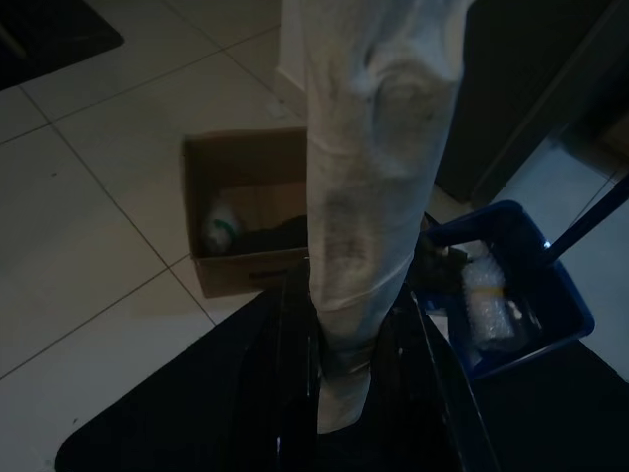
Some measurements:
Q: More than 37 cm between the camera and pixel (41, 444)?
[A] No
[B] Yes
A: B
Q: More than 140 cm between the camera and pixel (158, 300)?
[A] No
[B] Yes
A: A
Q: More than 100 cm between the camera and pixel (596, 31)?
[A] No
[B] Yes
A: A
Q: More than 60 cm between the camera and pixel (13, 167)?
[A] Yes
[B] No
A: A
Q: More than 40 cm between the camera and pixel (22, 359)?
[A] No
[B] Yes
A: B
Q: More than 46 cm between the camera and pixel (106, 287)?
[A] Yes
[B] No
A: A
